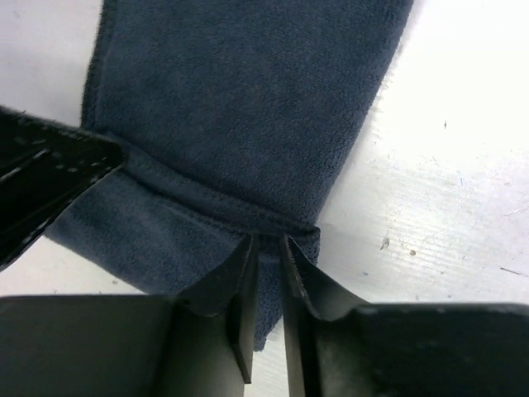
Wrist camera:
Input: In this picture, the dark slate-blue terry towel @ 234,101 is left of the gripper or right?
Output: left
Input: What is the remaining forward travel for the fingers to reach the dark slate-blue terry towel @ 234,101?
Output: 62 mm
